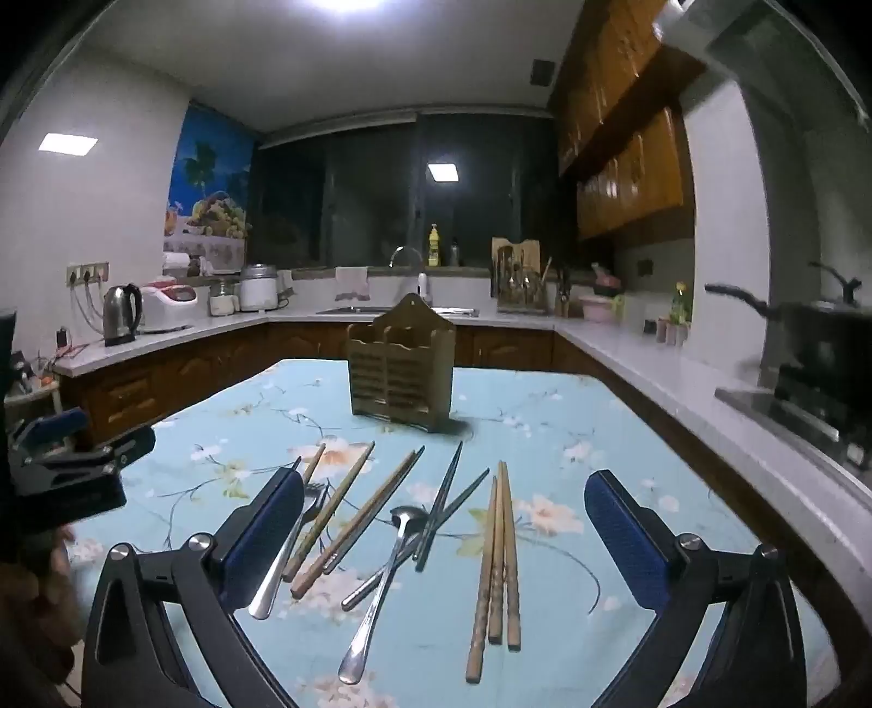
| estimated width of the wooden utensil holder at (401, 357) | 15.8 cm |
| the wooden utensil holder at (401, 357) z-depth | 44.9 cm |
